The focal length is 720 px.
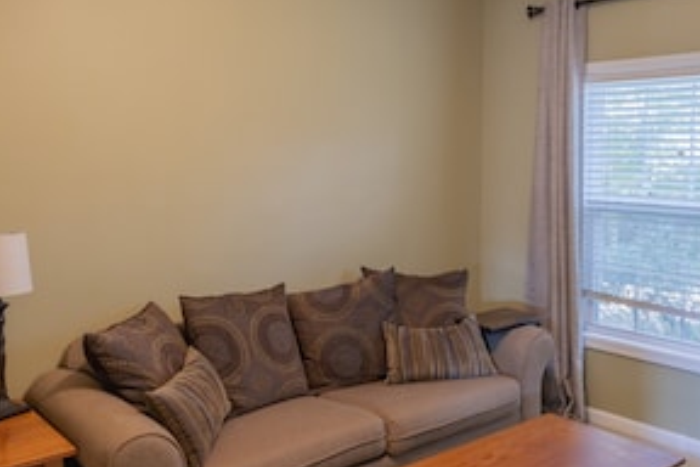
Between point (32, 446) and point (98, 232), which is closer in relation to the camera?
point (32, 446)

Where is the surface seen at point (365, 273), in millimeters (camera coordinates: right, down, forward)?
(91, 202, 3756)

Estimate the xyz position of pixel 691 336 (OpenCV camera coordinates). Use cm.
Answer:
(173, 52, 356)

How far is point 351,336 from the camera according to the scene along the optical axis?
345cm

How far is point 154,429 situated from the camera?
243 cm

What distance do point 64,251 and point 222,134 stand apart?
2.81 feet

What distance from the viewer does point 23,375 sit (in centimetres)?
292

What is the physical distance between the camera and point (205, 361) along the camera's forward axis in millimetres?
2927

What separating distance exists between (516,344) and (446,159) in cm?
124

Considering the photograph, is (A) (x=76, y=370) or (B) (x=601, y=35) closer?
(A) (x=76, y=370)

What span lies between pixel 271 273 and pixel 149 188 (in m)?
0.75

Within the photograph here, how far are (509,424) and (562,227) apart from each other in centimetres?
112

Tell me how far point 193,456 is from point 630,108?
8.94 ft

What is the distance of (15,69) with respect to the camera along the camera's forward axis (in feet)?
9.19

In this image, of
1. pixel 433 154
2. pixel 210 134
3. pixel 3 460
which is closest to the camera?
pixel 3 460

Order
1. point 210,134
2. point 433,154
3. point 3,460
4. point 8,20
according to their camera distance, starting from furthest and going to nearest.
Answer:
point 433,154, point 210,134, point 8,20, point 3,460

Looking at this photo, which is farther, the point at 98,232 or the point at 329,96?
the point at 329,96

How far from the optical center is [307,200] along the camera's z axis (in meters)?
3.69

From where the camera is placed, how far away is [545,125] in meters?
3.94

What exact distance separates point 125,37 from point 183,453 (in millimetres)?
1694

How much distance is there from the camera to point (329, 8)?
3679 millimetres

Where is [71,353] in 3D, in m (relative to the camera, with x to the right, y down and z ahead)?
(-1.10, 0.47, 2.98)

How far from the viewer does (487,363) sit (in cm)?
351
